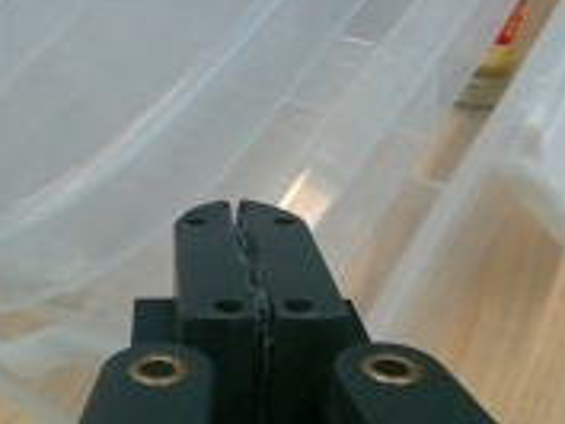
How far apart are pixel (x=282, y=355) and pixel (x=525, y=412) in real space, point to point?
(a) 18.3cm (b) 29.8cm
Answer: (a) 18.3cm
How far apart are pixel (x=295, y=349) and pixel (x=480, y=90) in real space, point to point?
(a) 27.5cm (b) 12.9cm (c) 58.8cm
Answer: (a) 27.5cm
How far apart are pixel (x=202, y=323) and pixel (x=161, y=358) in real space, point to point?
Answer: 0.8cm
